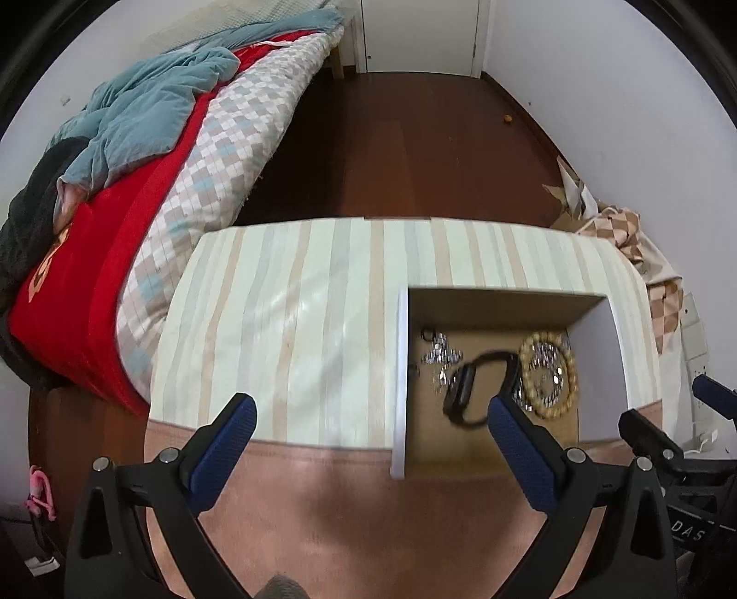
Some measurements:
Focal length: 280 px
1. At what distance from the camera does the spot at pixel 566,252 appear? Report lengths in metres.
0.269 metres.
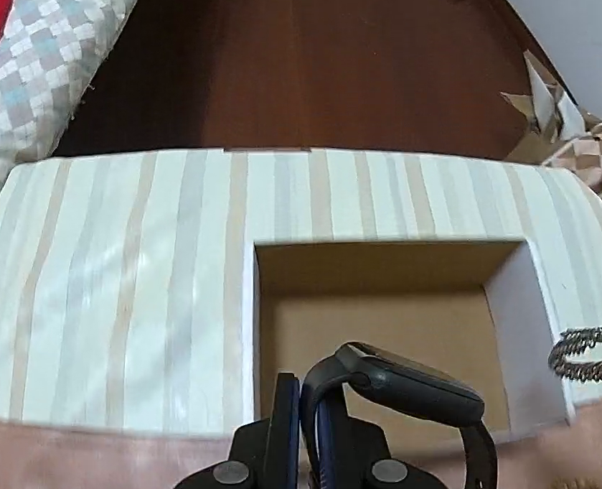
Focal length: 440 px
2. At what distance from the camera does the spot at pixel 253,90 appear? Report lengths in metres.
1.048 metres.
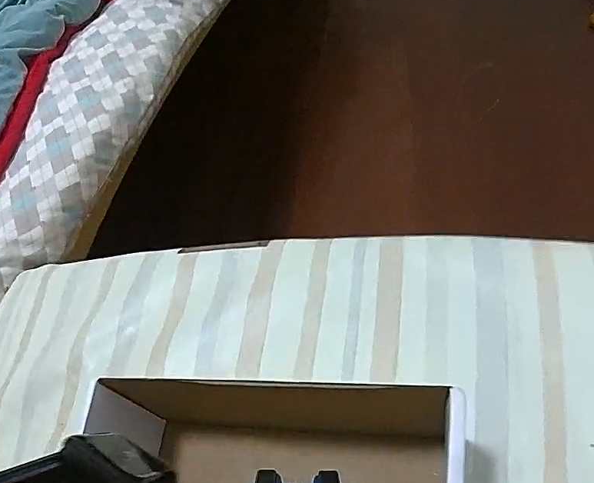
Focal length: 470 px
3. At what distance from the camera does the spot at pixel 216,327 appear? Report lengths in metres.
0.301 metres.
